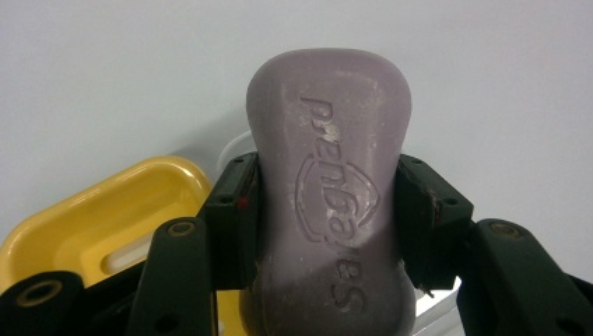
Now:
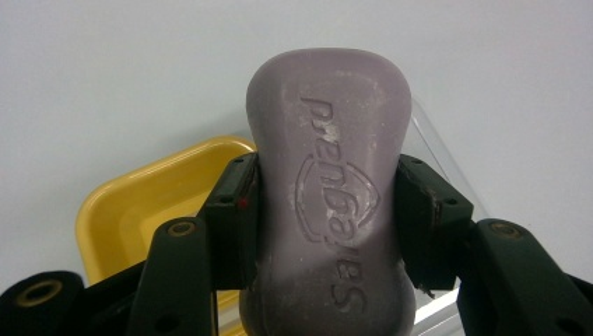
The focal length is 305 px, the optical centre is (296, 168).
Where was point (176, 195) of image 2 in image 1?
[119, 221]
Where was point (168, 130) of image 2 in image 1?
[113, 151]
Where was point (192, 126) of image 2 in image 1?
[138, 145]
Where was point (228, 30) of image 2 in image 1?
[174, 41]
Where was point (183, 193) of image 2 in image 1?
[127, 219]
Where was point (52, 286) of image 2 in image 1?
on the gripper
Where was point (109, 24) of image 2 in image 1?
[48, 42]
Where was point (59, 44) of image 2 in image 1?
out of view
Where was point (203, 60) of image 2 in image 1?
[148, 75]
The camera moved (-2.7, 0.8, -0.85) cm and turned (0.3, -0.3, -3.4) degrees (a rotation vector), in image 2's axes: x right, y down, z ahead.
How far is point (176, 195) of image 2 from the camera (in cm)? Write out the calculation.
Same point in image 1: (119, 221)
Lens distortion: small
Without the rotation = (119, 221) rotated by (-0.3, 0.3, 3.4) degrees = (118, 212)
Parallax in x = 118 - 176 = -58 px
Pixels from centre = 118 - 296 = -178 px
Depth = (focal length * move right - pixels from centre * move ahead) / parallax = (305 * (-2.7) - (-178) * (-0.85)) / (-58) = (-823.5 - 151.3) / (-58) = -974.8 / (-58) = 16.8 cm
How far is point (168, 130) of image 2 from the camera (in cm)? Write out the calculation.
Same point in image 1: (113, 151)
Lens distortion: small
Without the rotation = (113, 151) rotated by (-0.3, 0.3, 3.4) degrees = (117, 142)
Parallax in x = 117 - 168 = -51 px
Pixels from centre = 117 - 296 = -179 px
Depth = (focal length * move right - pixels from centre * move ahead) / parallax = (305 * (-2.7) - (-179) * (-0.85)) / (-51) = (-823.5 - 152.15) / (-51) = -975.65 / (-51) = 19.1 cm
